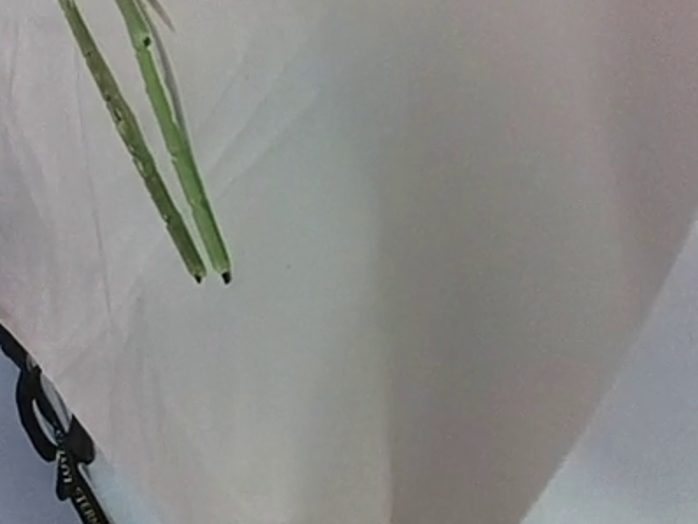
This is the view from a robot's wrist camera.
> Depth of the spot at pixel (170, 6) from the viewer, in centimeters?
17.0 cm
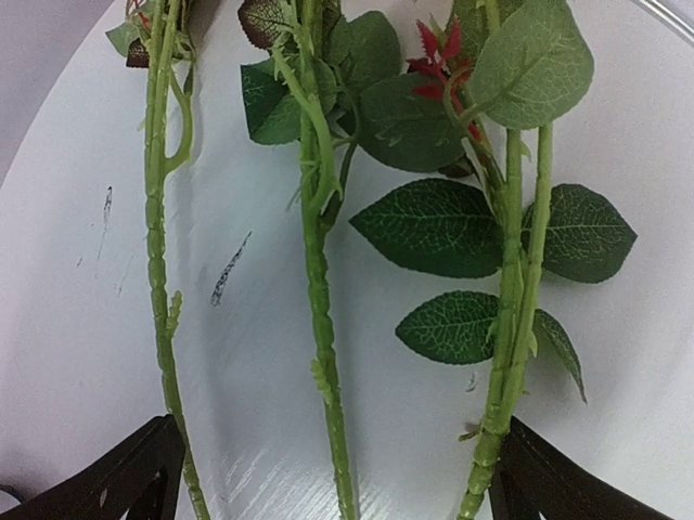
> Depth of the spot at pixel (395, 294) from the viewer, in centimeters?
10.5 cm
